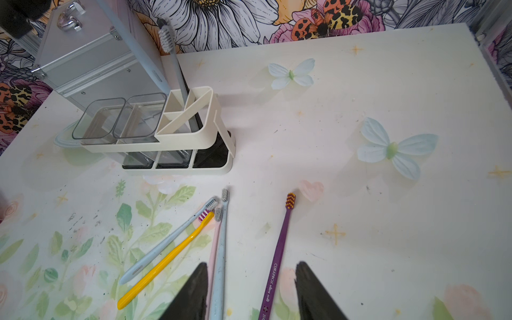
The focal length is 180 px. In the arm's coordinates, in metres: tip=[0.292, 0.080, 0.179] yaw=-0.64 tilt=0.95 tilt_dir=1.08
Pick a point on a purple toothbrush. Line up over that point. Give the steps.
Purple toothbrush: pixel (276, 257)
Spot straight below the gripper: (278, 267)
Error right in the image: about -0.002 m
Error up in the image: about 0.011 m
Image right, in the arm's axes = (cos(yaw), sin(yaw)) = (cos(-0.64), sin(-0.64)) = (0.802, -0.597)
Image up, in the arm's axes = (-sin(yaw), cos(yaw)) = (0.597, 0.802)
Move = error right * image right + error up * image up = -0.002 * (0.802, -0.597) + 0.011 * (0.597, 0.802) = (0.005, 0.010) m
Goal = tip + move = (0.292, 0.080) + (0.005, 0.010) = (0.297, 0.090) m
Distance to move = sqrt(0.005^2 + 0.010^2) = 0.011 m
Lined up before the move (within 0.02 m)? 0.011 < 0.02, so yes
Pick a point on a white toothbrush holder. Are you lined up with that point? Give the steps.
White toothbrush holder: pixel (220, 124)
Spot straight below the gripper: (278, 267)
Error right in the image: about -0.070 m
Error up in the image: about 0.177 m
Image right, in the arm's axes = (cos(yaw), sin(yaw)) = (cos(-0.64), sin(-0.64)) = (0.802, -0.597)
Image up, in the arm's axes = (-sin(yaw), cos(yaw)) = (0.597, 0.802)
Move = error right * image right + error up * image up = -0.070 * (0.802, -0.597) + 0.177 * (0.597, 0.802) = (0.050, 0.184) m
Goal = tip + move = (0.292, 0.080) + (0.050, 0.184) = (0.342, 0.264) m
Distance to move = sqrt(0.050^2 + 0.184^2) = 0.191 m
Lined up (within 0.02 m)? 0.191 >= 0.02, so no
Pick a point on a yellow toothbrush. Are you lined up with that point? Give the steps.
Yellow toothbrush: pixel (171, 257)
Spot straight below the gripper: (278, 267)
Error right in the image: about -0.163 m
Error up in the image: about 0.012 m
Image right, in the arm's axes = (cos(yaw), sin(yaw)) = (cos(-0.64), sin(-0.64)) = (0.802, -0.597)
Image up, in the arm's axes = (-sin(yaw), cos(yaw)) = (0.597, 0.802)
Move = error right * image right + error up * image up = -0.163 * (0.802, -0.597) + 0.012 * (0.597, 0.802) = (-0.124, 0.107) m
Goal = tip + move = (0.292, 0.080) + (-0.124, 0.107) = (0.168, 0.187) m
Distance to move = sqrt((-0.124)^2 + 0.107^2) = 0.164 m
Lined up (within 0.02 m)? 0.164 >= 0.02, so no
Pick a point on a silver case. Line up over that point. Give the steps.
Silver case: pixel (91, 64)
Spot straight below the gripper: (278, 267)
Error right in the image: about -0.296 m
Error up in the image: about 0.292 m
Image right, in the arm's axes = (cos(yaw), sin(yaw)) = (cos(-0.64), sin(-0.64)) = (0.802, -0.597)
Image up, in the arm's axes = (-sin(yaw), cos(yaw)) = (0.597, 0.802)
Move = error right * image right + error up * image up = -0.296 * (0.802, -0.597) + 0.292 * (0.597, 0.802) = (-0.063, 0.411) m
Goal = tip + move = (0.292, 0.080) + (-0.063, 0.411) = (0.229, 0.491) m
Distance to move = sqrt((-0.063)^2 + 0.411^2) = 0.416 m
Lined up before the move (within 0.02 m)? 0.416 >= 0.02, so no
